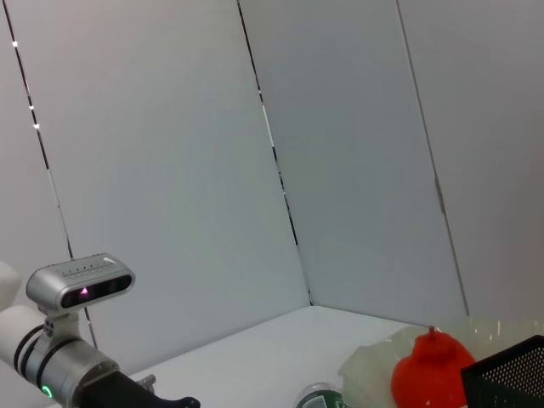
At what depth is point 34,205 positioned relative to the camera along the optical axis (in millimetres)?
852

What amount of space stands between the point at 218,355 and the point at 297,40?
1.808 ft

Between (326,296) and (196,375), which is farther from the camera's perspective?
(326,296)

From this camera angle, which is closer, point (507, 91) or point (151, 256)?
point (507, 91)

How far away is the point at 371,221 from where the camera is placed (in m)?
0.815

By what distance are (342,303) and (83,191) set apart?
0.499 meters

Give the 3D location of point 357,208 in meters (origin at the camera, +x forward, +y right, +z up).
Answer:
(0.839, 0.130, -0.006)

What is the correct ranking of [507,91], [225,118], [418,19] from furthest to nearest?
1. [225,118]
2. [418,19]
3. [507,91]

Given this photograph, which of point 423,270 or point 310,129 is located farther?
point 310,129

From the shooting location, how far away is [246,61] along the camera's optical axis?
3.379 feet

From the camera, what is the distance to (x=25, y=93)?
0.853 m

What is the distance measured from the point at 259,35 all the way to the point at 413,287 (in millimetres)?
558

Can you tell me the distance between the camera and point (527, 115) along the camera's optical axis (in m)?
0.538

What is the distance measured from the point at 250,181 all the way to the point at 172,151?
163 millimetres

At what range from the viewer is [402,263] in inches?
30.29

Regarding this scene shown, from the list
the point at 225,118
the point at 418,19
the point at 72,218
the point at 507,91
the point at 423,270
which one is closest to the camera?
the point at 507,91

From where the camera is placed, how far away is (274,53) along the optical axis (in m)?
0.958

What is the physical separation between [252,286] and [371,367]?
1.567ft

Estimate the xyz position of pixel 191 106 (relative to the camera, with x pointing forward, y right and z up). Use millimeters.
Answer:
(975, -162, 187)

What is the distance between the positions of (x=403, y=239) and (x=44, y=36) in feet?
2.210

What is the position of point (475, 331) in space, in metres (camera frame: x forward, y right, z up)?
(0.567, 0.216, -0.138)

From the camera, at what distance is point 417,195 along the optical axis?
70.8 centimetres

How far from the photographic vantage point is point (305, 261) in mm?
1035
